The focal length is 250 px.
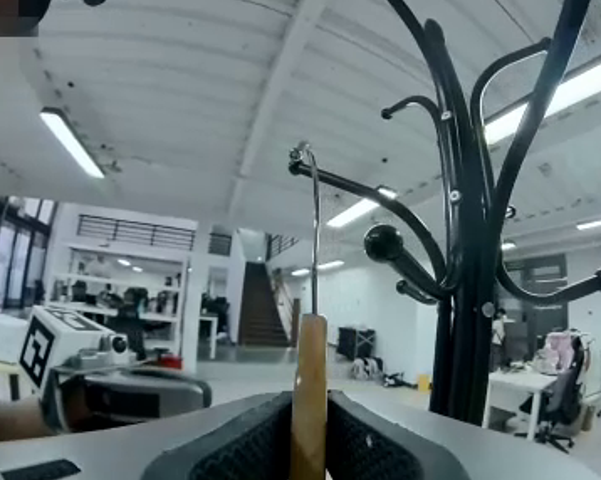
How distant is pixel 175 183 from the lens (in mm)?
3565

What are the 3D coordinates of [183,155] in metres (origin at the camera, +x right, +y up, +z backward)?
(-1.365, 1.016, -2.827)

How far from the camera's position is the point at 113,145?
254.4 centimetres

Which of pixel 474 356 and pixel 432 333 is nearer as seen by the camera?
pixel 474 356

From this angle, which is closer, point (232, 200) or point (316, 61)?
point (316, 61)

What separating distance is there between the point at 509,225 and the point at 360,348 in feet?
11.713

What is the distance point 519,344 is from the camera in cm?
207.3

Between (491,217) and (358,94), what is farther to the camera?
(358,94)

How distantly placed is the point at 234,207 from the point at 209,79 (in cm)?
217.8

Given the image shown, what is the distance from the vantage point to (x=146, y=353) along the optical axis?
2934mm

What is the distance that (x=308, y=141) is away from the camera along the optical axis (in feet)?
7.912

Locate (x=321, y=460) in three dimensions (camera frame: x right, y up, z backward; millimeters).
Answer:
(8, -86, -77)

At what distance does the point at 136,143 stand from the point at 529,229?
5.476 meters

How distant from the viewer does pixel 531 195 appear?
2590 millimetres

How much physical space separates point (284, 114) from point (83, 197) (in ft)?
11.787

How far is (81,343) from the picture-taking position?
188 millimetres

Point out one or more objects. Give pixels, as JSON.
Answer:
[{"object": "hanger", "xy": [303, 432]}]

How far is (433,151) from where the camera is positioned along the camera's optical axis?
2.265 m
